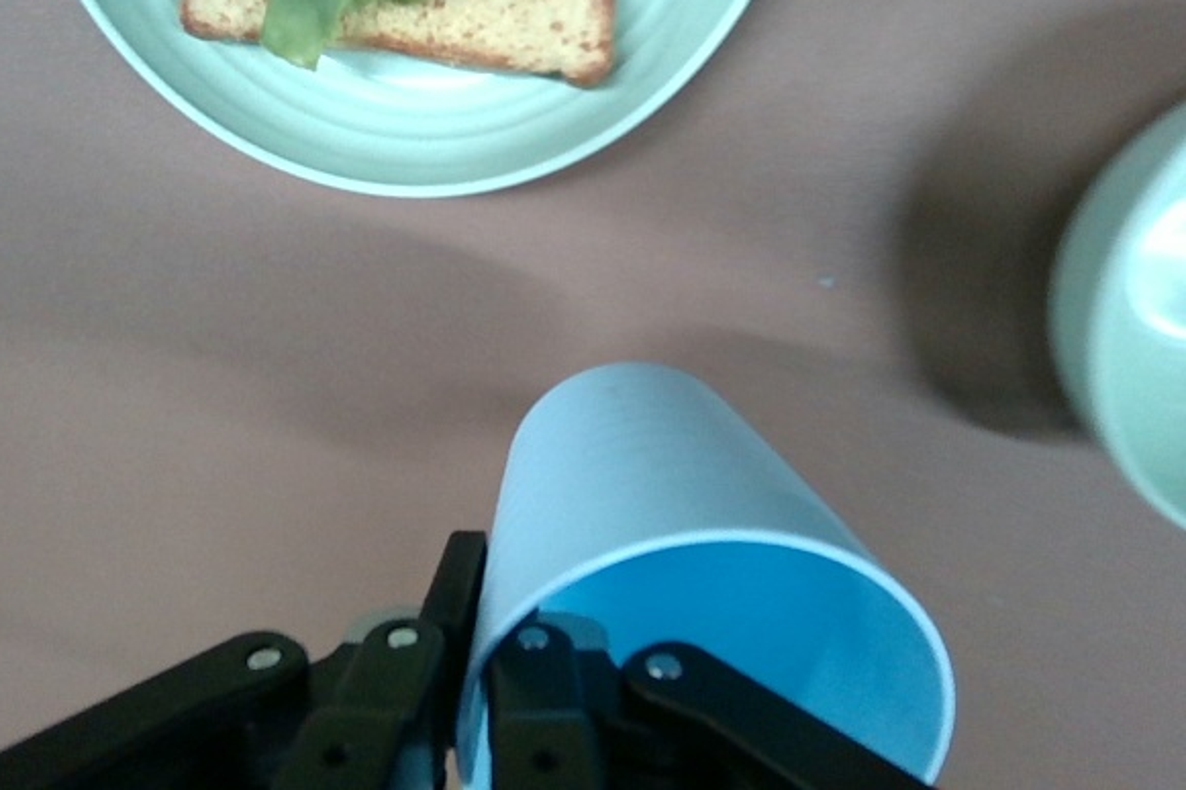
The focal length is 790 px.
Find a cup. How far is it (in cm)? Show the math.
Position in the image: (652, 519)
Edges: (487, 577), (885, 570)
Span in pixels = √((885 - 487)² + (577 - 570)²) = 398 px
Real span ≈ 6.2 cm
Depth = focal length × real span / span in pixels = 790 × 6.2 / 398 = 12.3 cm
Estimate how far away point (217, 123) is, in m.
0.21
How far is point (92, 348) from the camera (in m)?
0.26
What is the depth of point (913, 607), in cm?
11.9
